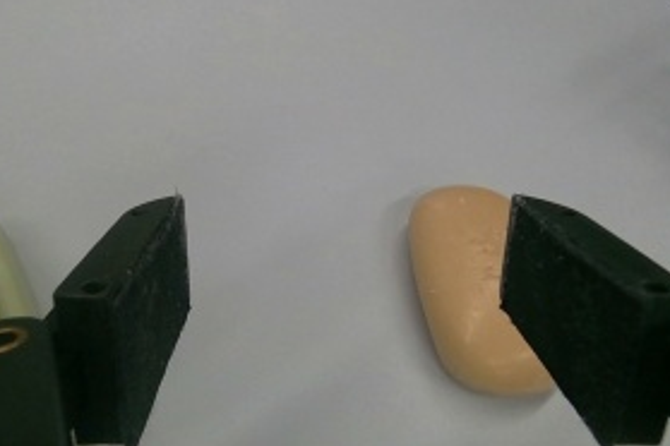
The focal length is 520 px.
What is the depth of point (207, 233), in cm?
22.5
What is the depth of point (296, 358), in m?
0.195
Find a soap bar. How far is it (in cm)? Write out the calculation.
Location: (462, 212)
Endpoints: (449, 189), (498, 394)
Size in the image = sqrt((498 - 449)**2 + (394 - 189)**2) = 211 px
Real size ~ 8.5 cm
Distance = focal length * real size / size in the image = 520 * 8.5 / 211 = 20.9 cm
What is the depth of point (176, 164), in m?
0.247
